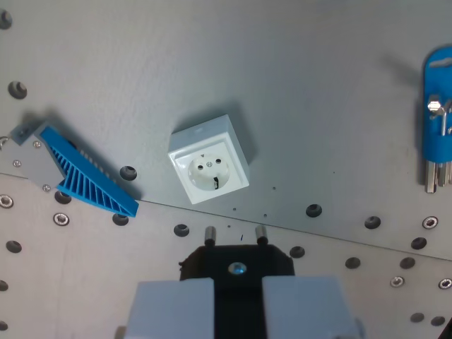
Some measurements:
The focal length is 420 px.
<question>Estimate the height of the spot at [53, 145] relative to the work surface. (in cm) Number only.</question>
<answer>2.4</answer>
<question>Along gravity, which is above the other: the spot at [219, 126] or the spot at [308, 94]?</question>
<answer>spot at [219, 126]</answer>
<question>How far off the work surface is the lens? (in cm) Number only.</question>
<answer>40.6</answer>
